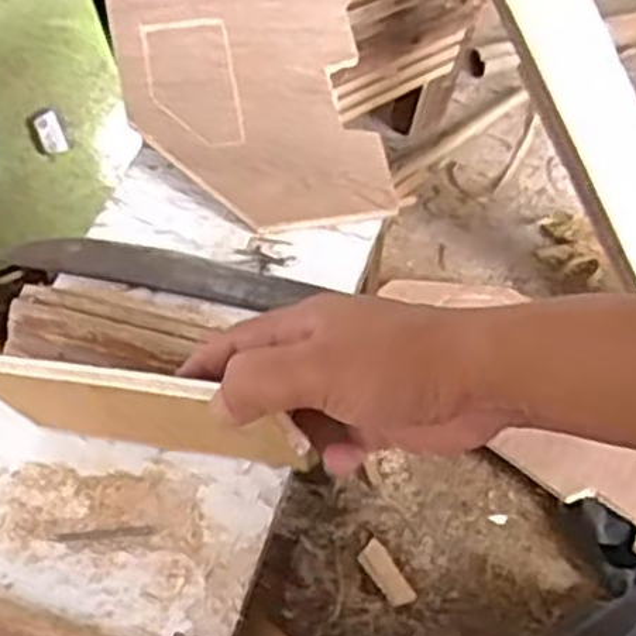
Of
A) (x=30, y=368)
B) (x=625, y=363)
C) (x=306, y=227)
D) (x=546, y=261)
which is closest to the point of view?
(x=625, y=363)

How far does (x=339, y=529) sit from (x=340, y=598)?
0.06 metres

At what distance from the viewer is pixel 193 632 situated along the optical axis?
0.46 m

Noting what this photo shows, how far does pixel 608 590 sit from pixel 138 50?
0.57m

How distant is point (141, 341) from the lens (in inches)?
20.75

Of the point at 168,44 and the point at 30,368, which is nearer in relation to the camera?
the point at 30,368

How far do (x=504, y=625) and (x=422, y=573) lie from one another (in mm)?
77

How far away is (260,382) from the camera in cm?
37.9

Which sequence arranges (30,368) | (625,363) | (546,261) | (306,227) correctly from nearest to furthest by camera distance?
(625,363) < (30,368) < (306,227) < (546,261)

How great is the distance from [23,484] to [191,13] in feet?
1.13

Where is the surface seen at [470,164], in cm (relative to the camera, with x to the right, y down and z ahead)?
(17.3, -17.4, 113.1)

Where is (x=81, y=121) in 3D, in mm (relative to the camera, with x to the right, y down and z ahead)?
(-217, -178, 890)

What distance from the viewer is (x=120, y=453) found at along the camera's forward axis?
1.700 ft

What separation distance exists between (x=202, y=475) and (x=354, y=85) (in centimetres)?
61.2

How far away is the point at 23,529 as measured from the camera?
1.581 ft

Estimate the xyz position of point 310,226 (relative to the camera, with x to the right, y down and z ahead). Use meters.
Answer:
(-0.005, -0.057, 0.622)

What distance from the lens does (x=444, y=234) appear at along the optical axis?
1.06 m

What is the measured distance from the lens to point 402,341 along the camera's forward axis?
0.37 metres

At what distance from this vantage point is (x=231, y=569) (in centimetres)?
47.8

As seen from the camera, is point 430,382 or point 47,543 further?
point 47,543

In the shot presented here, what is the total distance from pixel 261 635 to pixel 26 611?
0.33 meters

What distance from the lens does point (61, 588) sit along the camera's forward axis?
0.46 meters

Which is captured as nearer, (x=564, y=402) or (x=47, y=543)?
(x=564, y=402)
